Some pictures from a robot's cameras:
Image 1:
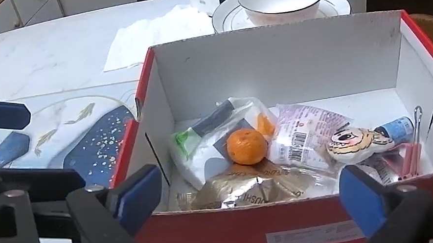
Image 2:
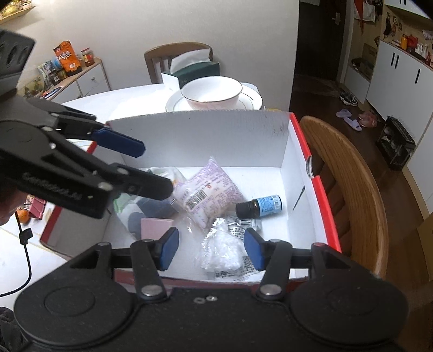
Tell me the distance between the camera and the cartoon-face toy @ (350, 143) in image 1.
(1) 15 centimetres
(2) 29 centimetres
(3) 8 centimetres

(2)

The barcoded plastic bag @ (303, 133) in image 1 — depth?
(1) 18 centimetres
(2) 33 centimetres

(2)

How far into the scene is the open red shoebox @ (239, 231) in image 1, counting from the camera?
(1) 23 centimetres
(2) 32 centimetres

(1)

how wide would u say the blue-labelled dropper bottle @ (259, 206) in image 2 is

3 centimetres

